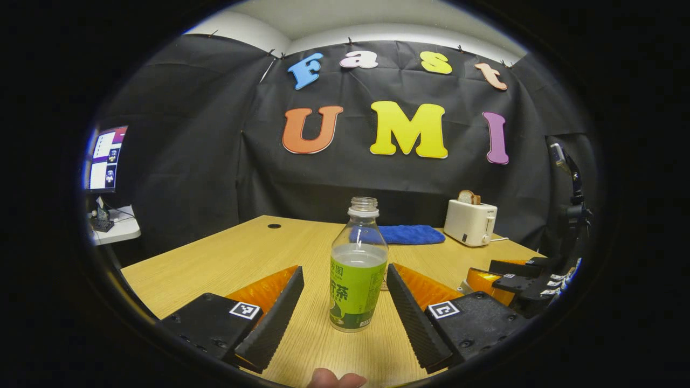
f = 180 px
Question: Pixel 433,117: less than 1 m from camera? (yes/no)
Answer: Yes.

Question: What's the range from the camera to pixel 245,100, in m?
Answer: 0.703

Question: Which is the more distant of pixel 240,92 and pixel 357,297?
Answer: pixel 240,92

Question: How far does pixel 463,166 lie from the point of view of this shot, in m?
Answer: 0.615

